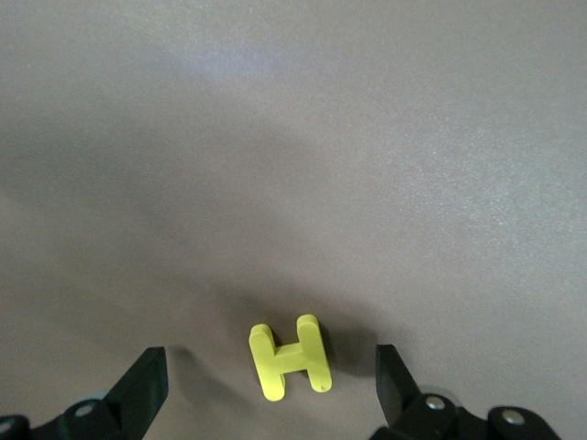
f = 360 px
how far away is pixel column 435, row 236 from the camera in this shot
It's 5.7 in away.
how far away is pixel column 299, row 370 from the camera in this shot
It's 5.9 in away.
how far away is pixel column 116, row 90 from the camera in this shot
It's 5.6 in away.
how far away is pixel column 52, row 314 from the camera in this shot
It's 6.2 in away.
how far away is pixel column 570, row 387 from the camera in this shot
It's 5.9 in away.
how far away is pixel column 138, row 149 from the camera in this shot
It's 5.7 in away.
